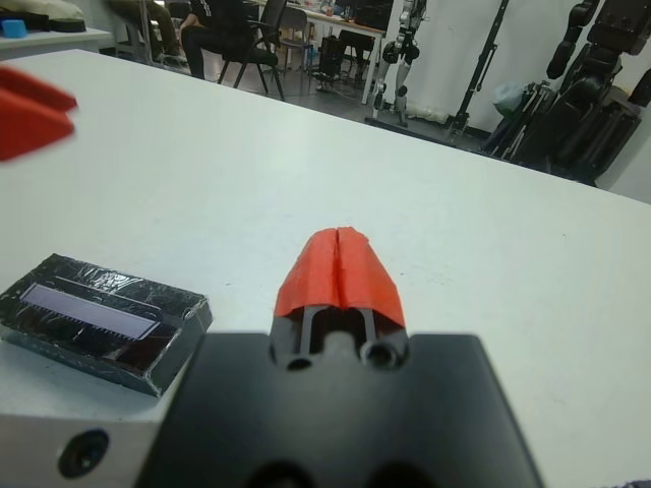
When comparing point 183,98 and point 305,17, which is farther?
point 305,17

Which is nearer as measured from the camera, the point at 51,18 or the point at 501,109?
the point at 51,18

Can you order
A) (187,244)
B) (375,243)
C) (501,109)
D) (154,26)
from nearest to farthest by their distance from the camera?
(187,244) → (375,243) → (501,109) → (154,26)

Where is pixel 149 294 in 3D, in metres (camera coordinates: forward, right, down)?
(0.190, -0.117, 0.020)

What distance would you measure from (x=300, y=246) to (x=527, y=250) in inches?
10.39

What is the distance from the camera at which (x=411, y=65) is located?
120.67 inches

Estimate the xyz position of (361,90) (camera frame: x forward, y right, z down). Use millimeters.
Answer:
(4064, 352, -2303)

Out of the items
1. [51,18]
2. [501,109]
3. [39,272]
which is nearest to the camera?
[39,272]

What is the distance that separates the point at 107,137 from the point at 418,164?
0.447 metres

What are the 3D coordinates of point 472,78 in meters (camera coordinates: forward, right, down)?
(2.730, 1.240, -1.664)

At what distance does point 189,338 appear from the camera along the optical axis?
7.30 inches

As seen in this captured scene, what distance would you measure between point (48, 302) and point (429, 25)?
3680 millimetres

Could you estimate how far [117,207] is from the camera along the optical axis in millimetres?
289

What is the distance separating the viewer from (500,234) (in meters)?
0.370

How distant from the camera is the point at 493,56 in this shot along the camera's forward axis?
2827 mm

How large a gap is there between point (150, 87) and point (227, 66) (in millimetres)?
2860

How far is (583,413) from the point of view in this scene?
8.09 inches

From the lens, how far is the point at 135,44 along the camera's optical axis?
10.687ft

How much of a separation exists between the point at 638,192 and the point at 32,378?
3.084m

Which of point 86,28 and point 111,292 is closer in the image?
point 111,292

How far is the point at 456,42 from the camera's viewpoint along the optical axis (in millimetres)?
2864

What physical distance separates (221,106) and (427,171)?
1.273 feet

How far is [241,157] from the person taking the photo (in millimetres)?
413
